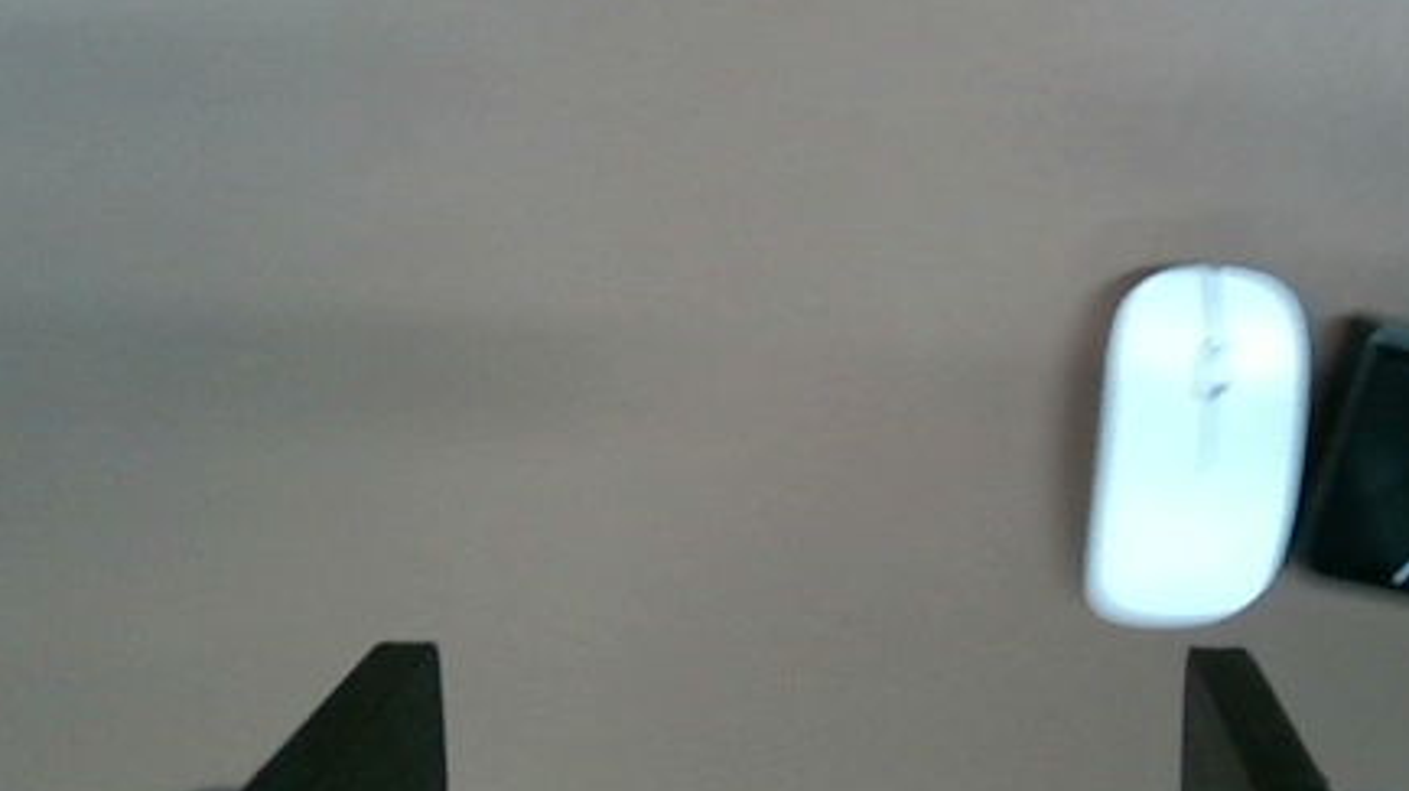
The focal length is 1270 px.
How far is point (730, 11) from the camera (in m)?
0.352
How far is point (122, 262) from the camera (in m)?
0.352
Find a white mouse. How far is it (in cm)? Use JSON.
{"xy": [1202, 411], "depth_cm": 36.0}
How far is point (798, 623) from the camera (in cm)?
39.0
